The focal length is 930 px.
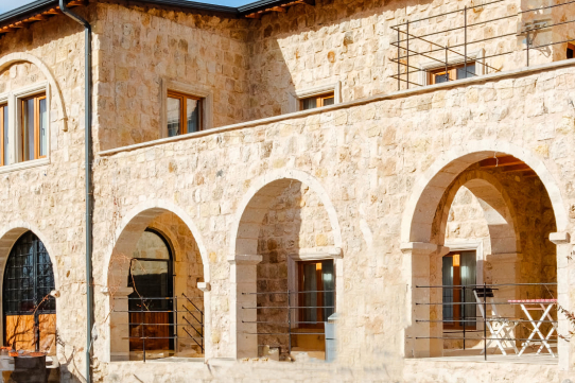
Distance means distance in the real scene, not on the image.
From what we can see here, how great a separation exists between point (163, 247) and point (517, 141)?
345 inches

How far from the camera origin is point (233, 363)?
13.6 metres

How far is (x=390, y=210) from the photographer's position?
11.7m

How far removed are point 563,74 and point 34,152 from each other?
36.4ft

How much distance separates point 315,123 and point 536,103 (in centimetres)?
345

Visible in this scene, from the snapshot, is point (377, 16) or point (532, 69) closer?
point (532, 69)

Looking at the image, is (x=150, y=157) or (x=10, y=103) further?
(x=10, y=103)

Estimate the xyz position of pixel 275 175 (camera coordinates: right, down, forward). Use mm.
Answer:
(-168, -226, 13188)

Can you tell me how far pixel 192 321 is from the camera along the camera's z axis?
56.9ft

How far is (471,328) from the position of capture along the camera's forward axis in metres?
15.1

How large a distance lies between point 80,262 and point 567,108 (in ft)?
31.1

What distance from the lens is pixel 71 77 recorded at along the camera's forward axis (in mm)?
16728

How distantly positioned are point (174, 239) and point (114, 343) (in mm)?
2525

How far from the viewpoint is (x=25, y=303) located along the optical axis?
18149 mm

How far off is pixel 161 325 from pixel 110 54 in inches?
186

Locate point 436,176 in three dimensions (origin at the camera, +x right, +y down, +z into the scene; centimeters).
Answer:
(182, -18, 1127)

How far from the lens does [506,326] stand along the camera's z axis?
45.8 feet

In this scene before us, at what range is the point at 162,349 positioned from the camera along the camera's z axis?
17221 mm

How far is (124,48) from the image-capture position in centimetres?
1637

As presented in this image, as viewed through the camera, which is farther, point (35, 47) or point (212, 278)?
point (35, 47)

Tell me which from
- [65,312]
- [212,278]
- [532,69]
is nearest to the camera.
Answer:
[532,69]

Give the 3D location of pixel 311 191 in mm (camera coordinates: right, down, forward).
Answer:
(427, 0, 16484)

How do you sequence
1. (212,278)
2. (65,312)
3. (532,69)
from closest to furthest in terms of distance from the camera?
(532,69)
(212,278)
(65,312)
